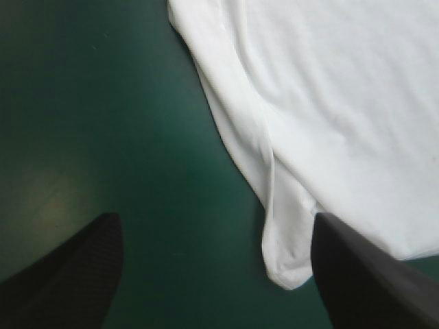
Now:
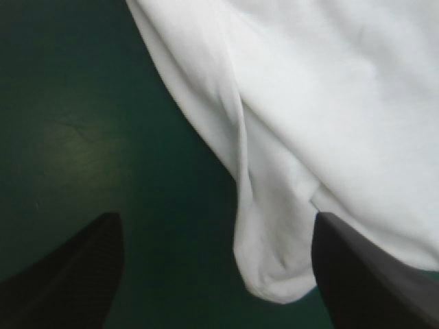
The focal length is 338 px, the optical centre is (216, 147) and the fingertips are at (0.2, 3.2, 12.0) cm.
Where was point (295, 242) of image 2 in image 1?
[301, 239]
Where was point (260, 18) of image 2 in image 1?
[280, 107]
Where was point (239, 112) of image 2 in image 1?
[271, 157]
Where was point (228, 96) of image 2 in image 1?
[265, 148]
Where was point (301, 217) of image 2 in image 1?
[305, 222]
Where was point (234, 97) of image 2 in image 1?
[269, 149]
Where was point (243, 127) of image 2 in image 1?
[272, 166]
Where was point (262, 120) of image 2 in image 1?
[282, 163]
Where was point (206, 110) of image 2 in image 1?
[248, 157]
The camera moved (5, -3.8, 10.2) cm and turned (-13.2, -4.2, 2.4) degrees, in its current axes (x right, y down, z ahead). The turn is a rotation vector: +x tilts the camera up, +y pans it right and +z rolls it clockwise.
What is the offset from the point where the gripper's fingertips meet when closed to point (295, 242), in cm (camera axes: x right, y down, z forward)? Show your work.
Match in image 1: (301, 239)
Lens distortion: small
Corrected for the turn = (301, 239) rotated by (13.2, 4.2, -2.4) degrees = (327, 156)
Shift in y = 156 - 242 = -86 px
Pixels from centre = 156 - 147 = 9 px
Depth = (focal length * move down - pixels from centre * move ahead) / shift = (338 * (-3.8) - 9 * 10.2) / (-86) = (-1284.4 - 91.8) / (-86) = -1376.2 / (-86) = 16.0 cm
Right of the camera = (x - centre x) * depth / focal length = (295 - 216) * 16.0 / 338 = 3.7 cm
Down from the camera = (y - centre y) * depth / focal length = (242 - 147) * 16.0 / 338 = 4.5 cm
From the fingertips = (right, down, depth) - fingertips = (3.7, 4.5, 16.0) - (0.2, 3.2, 12.0) = (3.5, 1.3, 4.0) cm
Would the fingertips close on that exact spot? no
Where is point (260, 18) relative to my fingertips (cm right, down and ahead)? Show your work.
Match in image 1: (280, 107)
Lens distortion: small
Corrected for the turn = (280, 107) rotated by (13.2, 4.2, -2.4) degrees = (307, 19)
Shift in x = 307 - 260 = 47 px
Pixels from centre = 307 - 216 = 91 px
Depth = (focal length * move right - pixels from centre * move ahead) / shift = (338 * 5 - 91 * 10.2) / 47 = (1690 - 928.2) / 47 = 761.8 / 47 = 16.2 cm
Right of the camera = (x - centre x) * depth / focal length = (260 - 216) * 16.2 / 338 = 2.1 cm
Down from the camera = (y - centre y) * depth / focal length = (18 - 147) * 16.2 / 338 = -6.2 cm
From the fingertips = (right, down, depth) - fingertips = (2.1, -6.2, 16.2) - (0.2, 3.2, 12.0) = (1.9, -9.4, 4.2) cm
Would the fingertips close on that exact spot? no
